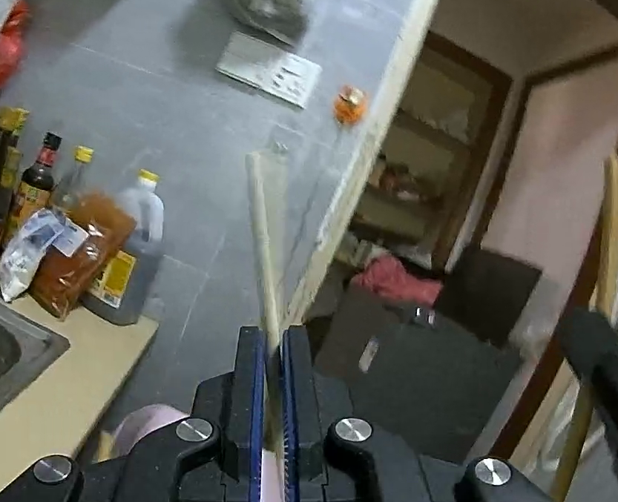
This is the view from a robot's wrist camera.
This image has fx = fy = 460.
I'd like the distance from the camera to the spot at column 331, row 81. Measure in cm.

79.4 centimeters.

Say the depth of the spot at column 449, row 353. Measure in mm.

1324 millimeters.

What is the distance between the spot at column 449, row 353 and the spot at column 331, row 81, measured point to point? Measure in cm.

90.2 centimeters.

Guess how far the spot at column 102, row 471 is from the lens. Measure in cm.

7.3 centimeters.

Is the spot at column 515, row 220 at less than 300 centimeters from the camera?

Yes.

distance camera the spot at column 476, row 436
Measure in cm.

138.3 centimeters.

